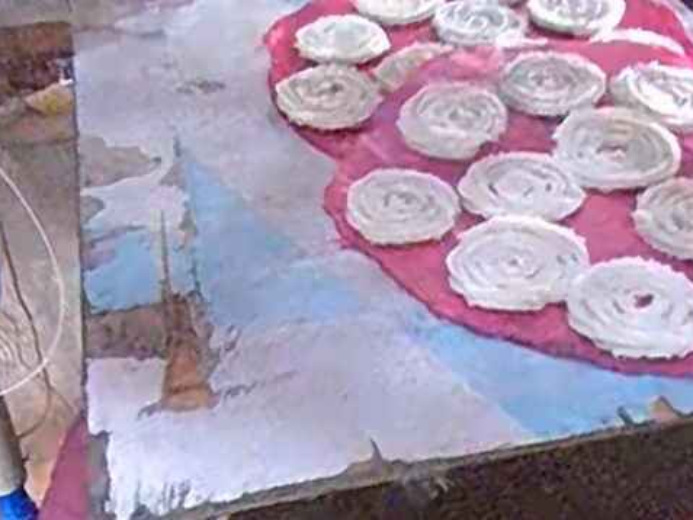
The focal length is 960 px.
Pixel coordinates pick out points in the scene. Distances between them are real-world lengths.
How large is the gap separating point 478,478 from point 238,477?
118 millimetres

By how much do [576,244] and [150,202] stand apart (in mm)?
276

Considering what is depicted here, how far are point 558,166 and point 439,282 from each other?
0.458ft

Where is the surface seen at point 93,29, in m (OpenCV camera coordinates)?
(-0.219, -0.200, 0.826)

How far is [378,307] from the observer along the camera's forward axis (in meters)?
0.557

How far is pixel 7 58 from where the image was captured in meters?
1.097

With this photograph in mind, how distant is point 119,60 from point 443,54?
0.265m

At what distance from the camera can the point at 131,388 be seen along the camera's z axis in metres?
0.513

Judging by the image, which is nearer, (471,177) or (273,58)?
(471,177)

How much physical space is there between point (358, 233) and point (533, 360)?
147 mm

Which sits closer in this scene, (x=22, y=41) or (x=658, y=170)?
(x=658, y=170)

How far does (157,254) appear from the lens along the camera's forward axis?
1.937ft

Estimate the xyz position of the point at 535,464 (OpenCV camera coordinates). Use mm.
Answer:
(93, 101, 479)

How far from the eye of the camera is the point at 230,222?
0.622 m

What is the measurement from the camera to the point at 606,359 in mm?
520

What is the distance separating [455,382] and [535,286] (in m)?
0.084

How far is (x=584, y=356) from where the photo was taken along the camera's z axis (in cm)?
52.3

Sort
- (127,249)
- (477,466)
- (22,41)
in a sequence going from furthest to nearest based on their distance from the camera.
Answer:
(22,41) → (127,249) → (477,466)

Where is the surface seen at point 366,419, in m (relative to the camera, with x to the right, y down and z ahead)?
(0.010, 0.081, 0.490)

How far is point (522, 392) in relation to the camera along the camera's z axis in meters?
0.505

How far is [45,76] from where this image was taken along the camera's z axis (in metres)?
1.142

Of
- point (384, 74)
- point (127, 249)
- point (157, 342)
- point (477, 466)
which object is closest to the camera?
point (477, 466)
